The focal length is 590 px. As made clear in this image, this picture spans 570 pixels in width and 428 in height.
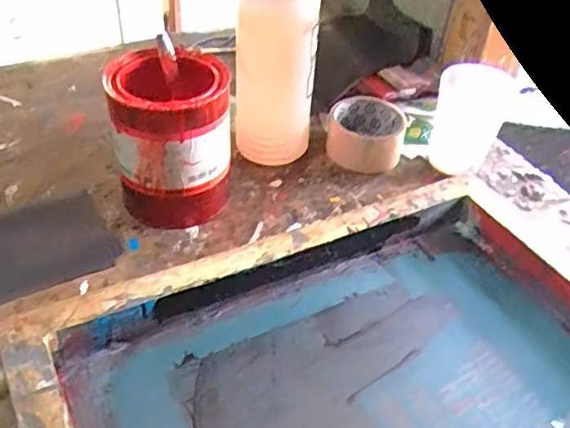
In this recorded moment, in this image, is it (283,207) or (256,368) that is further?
(283,207)

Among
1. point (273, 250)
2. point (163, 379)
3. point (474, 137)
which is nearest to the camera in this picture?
point (163, 379)

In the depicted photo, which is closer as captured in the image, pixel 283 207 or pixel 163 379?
pixel 163 379

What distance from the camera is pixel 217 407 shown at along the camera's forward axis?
420 mm

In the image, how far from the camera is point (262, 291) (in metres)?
0.49

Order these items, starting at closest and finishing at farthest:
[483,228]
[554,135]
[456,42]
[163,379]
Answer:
[163,379] < [483,228] < [456,42] < [554,135]

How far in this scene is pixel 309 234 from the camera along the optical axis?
1.684ft

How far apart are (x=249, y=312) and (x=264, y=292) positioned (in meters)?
0.02

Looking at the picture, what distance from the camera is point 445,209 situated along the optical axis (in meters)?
0.58

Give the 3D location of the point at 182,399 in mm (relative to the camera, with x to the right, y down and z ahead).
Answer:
(-73, 132, 420)

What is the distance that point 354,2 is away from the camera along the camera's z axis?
898 millimetres

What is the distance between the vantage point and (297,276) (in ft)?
1.67

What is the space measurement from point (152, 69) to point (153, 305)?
0.24 meters

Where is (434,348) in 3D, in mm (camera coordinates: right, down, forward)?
(120, 108, 473)

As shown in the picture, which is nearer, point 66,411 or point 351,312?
point 66,411

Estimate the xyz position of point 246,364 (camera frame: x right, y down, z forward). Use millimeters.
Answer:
(-29, 115, 446)

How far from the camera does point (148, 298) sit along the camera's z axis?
1.454 ft

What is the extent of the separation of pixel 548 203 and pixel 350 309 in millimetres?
288

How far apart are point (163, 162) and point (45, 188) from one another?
17.7 centimetres

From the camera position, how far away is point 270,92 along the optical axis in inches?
24.50

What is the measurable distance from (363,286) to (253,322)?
0.11 m

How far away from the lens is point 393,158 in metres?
0.66

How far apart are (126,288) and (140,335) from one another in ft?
0.12
